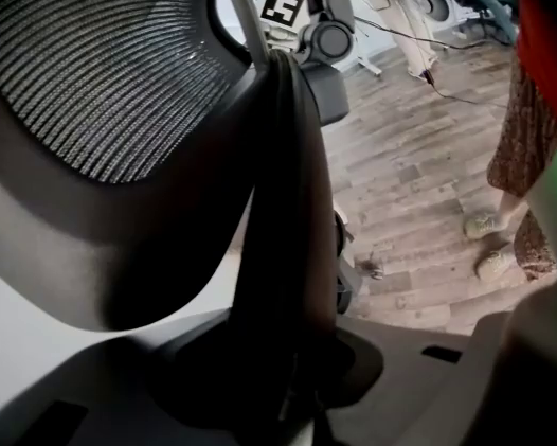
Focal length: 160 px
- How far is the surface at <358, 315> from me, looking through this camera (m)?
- about 0.77 m
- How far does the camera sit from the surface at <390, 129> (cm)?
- about 100 cm
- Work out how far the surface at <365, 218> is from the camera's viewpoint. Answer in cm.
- about 94 cm
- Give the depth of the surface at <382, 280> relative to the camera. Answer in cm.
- about 76 cm
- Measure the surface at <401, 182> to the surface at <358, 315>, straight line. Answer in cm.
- about 82 cm
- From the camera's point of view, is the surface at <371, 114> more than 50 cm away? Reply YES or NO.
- YES
